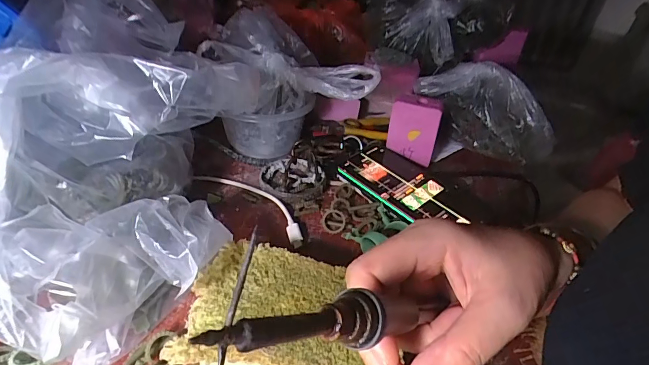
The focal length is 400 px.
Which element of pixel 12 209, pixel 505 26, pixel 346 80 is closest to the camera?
pixel 12 209

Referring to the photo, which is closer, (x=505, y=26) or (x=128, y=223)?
(x=128, y=223)

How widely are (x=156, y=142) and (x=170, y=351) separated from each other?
0.556 ft

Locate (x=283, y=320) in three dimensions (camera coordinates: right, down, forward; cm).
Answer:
(-1.3, 4.2, 12.2)

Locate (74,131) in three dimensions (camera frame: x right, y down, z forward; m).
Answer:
(-0.164, -0.034, 0.259)

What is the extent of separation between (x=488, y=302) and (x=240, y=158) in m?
0.315

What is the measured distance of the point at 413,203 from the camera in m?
0.401

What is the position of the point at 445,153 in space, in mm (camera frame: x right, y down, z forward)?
(158, -38, 518)

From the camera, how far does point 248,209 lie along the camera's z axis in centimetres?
38.6

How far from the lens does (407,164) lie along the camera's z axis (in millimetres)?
475

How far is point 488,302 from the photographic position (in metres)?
0.192

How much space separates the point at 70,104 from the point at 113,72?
0.038 m

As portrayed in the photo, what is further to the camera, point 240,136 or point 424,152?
point 424,152

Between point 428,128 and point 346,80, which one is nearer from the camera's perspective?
point 346,80

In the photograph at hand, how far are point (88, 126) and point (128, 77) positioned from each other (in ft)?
0.154

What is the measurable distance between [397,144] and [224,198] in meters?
0.213

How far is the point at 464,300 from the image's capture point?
0.205m

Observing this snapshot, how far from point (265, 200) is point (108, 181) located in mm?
153

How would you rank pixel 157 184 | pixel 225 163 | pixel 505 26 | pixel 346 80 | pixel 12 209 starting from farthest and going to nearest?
pixel 505 26 > pixel 225 163 > pixel 346 80 > pixel 157 184 > pixel 12 209

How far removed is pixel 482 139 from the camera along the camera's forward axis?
1.693 feet

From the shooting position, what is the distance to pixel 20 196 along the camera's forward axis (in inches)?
8.87

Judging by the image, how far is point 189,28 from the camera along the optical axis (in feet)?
1.663

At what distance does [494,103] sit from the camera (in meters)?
0.502
